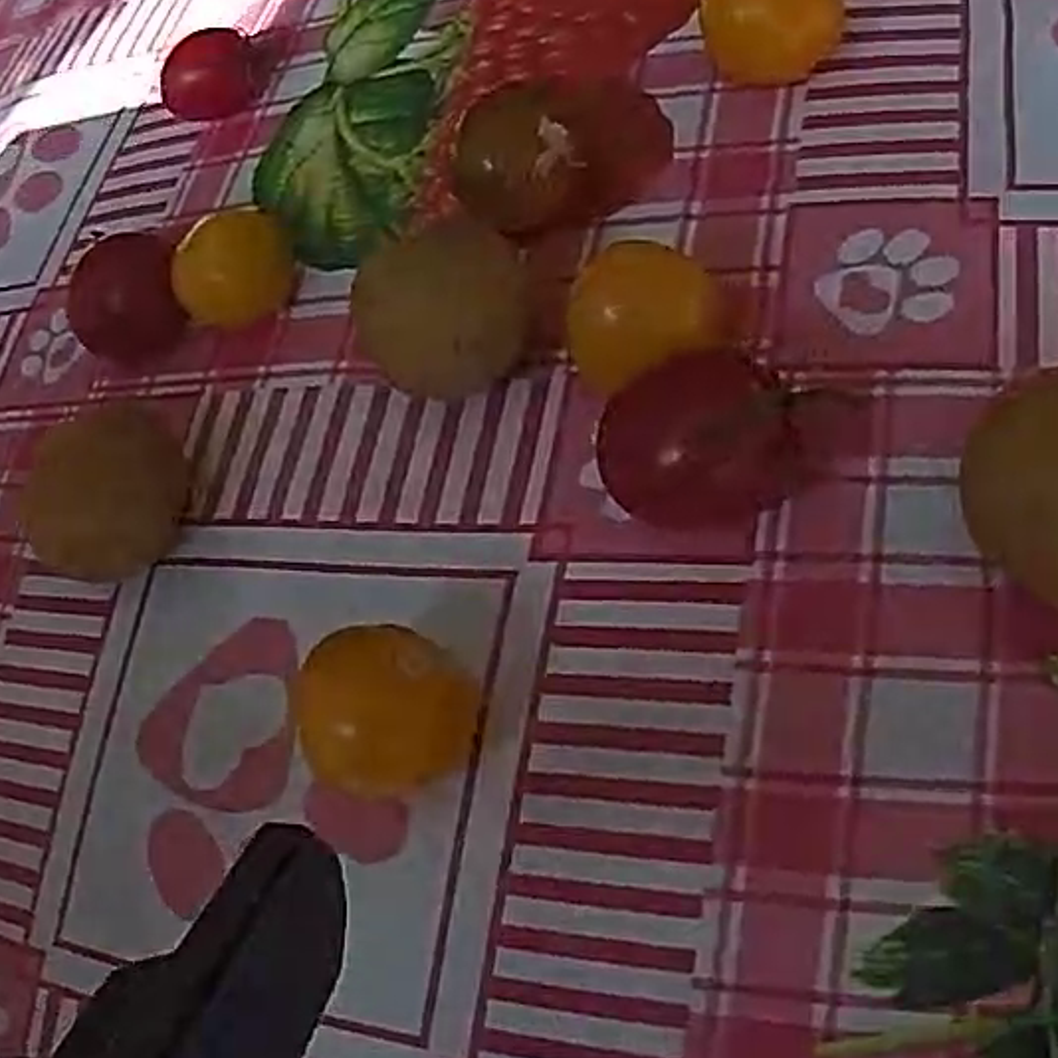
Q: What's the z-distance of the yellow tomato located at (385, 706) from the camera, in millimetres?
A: About 135 millimetres
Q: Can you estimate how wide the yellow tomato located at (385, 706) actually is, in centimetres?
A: About 2 centimetres
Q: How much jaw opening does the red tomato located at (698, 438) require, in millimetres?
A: About 24 millimetres
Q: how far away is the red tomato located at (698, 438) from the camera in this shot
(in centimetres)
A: About 14 centimetres
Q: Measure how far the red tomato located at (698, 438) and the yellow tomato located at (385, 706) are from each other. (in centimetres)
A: About 5 centimetres
